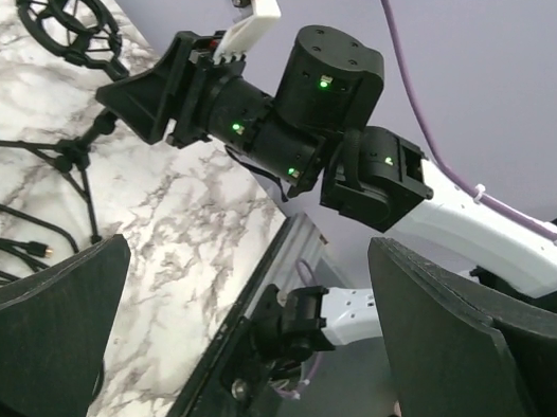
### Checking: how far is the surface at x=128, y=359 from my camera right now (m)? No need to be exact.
0.49 m from the camera.

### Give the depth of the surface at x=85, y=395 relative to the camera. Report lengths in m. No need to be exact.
Its depth is about 0.11 m.

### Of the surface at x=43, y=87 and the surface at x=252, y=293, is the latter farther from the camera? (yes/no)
Yes.

